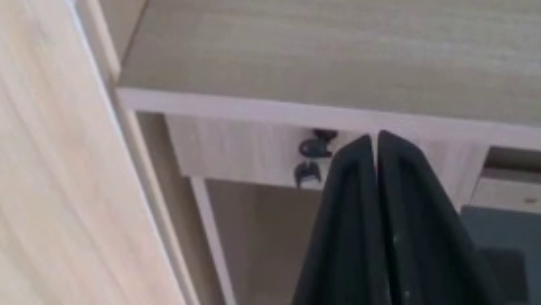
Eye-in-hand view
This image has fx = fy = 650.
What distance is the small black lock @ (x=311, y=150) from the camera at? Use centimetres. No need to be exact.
52 centimeters
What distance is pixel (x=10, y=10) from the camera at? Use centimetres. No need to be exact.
44 centimeters
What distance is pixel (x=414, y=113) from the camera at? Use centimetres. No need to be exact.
47 centimeters
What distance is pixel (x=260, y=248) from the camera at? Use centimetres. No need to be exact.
101 centimeters
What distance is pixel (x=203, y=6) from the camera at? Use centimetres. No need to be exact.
54 centimeters
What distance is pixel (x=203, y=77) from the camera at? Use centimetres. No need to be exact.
50 centimeters
